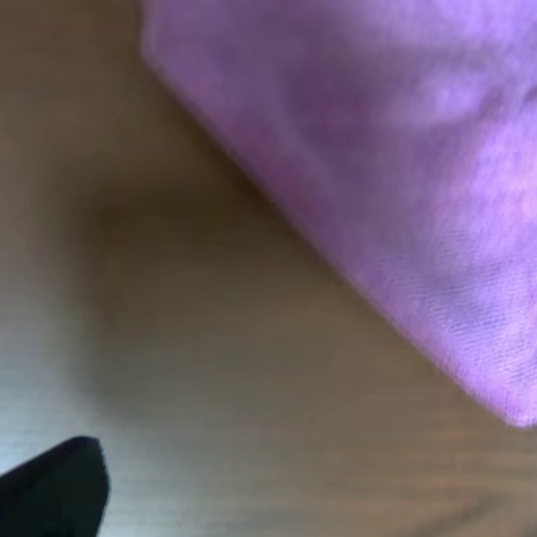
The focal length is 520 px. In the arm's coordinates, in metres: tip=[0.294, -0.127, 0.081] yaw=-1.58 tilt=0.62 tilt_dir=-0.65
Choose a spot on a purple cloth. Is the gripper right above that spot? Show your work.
Purple cloth: pixel (441, 125)
Spot straight below the gripper: (223, 386)
Offset right in the picture ~ 0.081 m
Offset up in the picture ~ 0.099 m
Picture right, in the arm's axes = (cos(yaw), sin(yaw)) = (cos(-1.58), sin(-1.58)) = (-0.009, -1.000)
Picture up, in the arm's axes = (-sin(yaw), cos(yaw)) = (1.000, -0.009)
Move = offset right * picture right + offset up * picture up = 0.081 * (-0.009, -1.000) + 0.099 * (1.000, -0.009) = (0.098, -0.082) m
New position = tip + move = (0.294, -0.127) + (0.098, -0.082) = (0.392, -0.209) m
Length of the move = sqrt(0.098**2 + (-0.082)**2) = 0.128 m
Lined up (within 0.02 m)? 0.128 >= 0.02, so no
